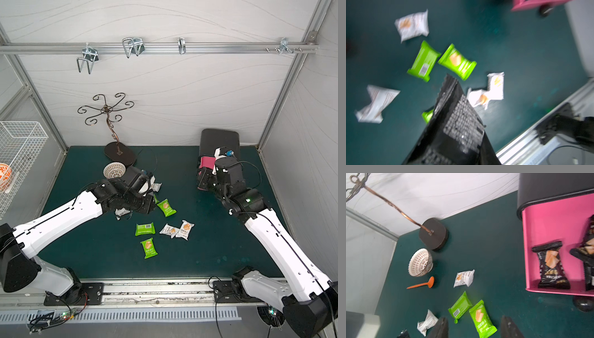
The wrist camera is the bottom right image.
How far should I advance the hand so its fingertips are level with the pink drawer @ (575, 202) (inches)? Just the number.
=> 7.9
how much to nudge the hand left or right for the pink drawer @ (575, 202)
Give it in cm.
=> 19.5 right
